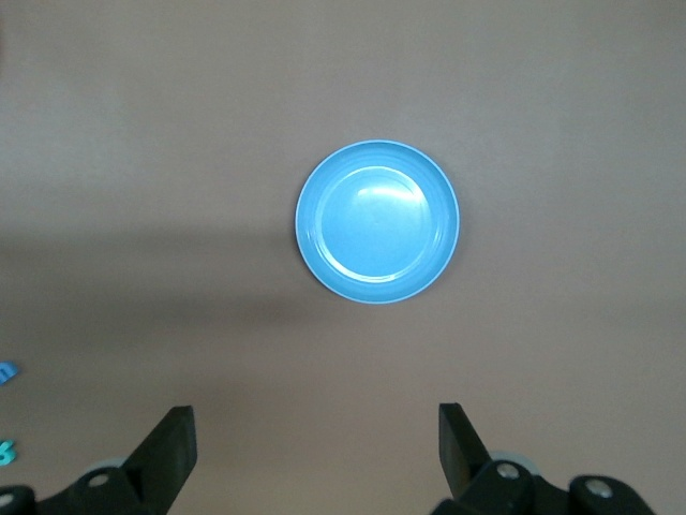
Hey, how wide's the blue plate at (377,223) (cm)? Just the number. 19.7
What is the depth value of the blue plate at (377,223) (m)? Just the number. 0.515
